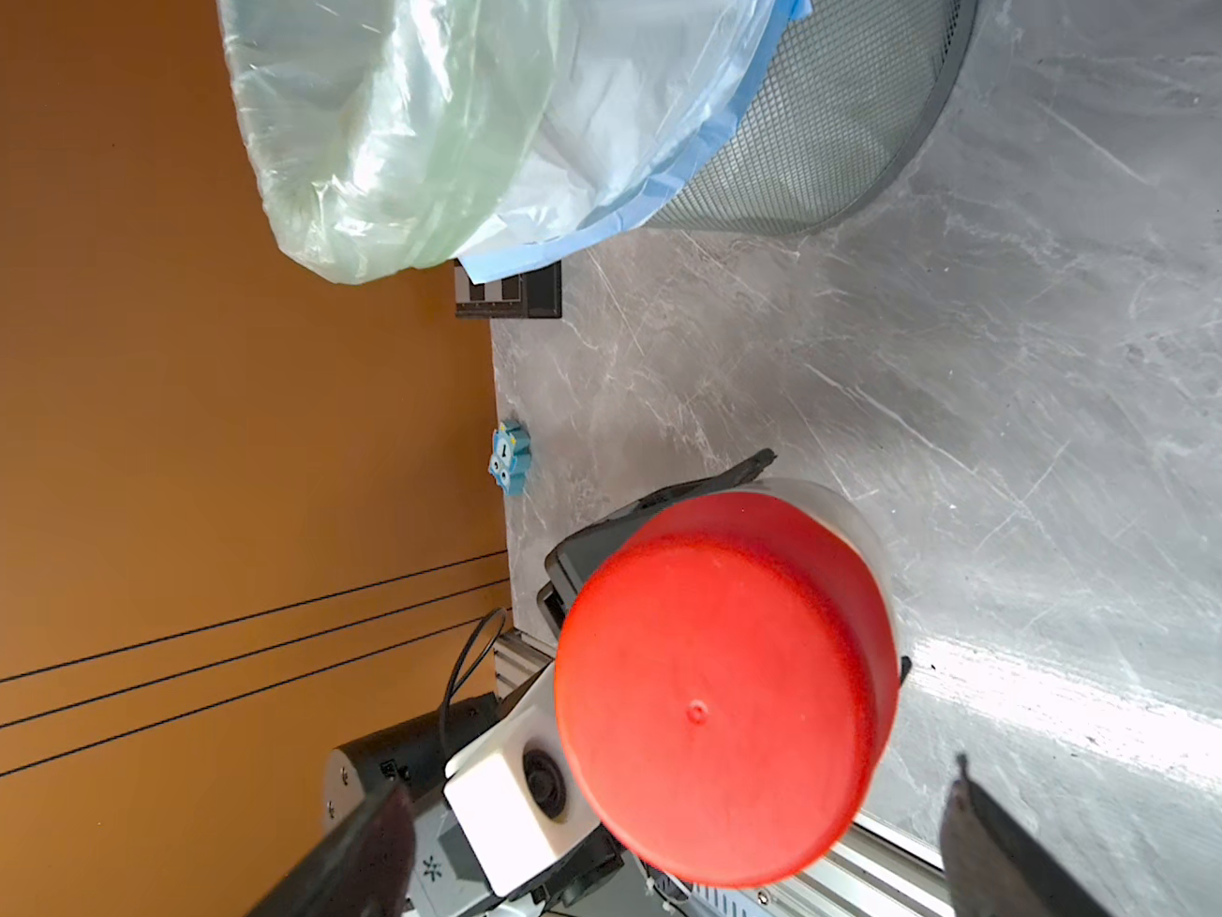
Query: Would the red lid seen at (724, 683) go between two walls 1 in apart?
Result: no
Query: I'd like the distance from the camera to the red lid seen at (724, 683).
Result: 4.5 in
